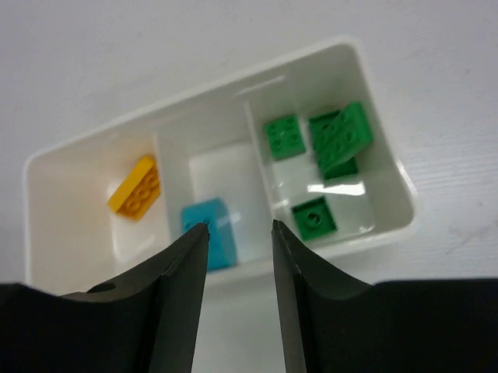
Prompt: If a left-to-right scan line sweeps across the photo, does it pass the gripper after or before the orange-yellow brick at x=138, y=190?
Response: After

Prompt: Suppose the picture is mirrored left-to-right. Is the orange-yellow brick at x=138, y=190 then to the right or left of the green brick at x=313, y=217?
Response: Right

